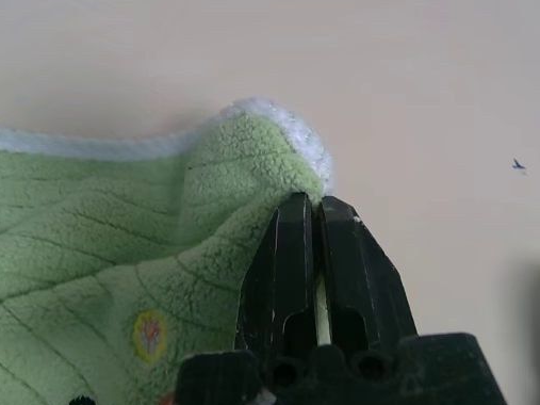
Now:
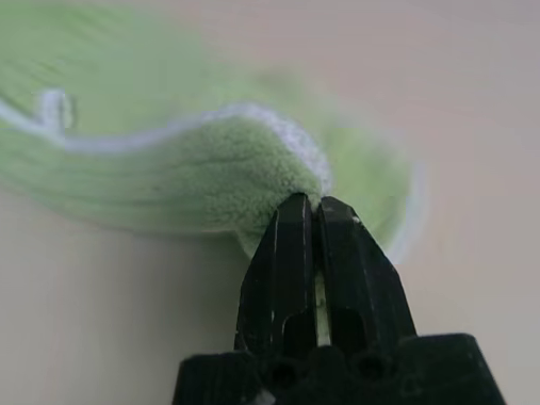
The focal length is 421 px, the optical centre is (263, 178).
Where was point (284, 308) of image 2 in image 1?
on the gripper
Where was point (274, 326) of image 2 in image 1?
on the gripper
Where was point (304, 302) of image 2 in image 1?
on the gripper
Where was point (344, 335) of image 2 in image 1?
on the gripper
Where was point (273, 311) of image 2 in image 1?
on the gripper
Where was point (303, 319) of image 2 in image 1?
on the gripper
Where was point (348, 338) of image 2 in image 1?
on the gripper
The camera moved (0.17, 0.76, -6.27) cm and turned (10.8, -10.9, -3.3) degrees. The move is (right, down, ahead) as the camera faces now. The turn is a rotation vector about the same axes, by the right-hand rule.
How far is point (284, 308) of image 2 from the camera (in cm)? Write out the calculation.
Match in image 1: it moves with the camera, so can't triangulate
Depth by eye ≈ 8.4 cm
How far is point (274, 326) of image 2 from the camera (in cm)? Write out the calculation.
Match in image 1: it moves with the camera, so can't triangulate
Depth by eye ≈ 8.1 cm
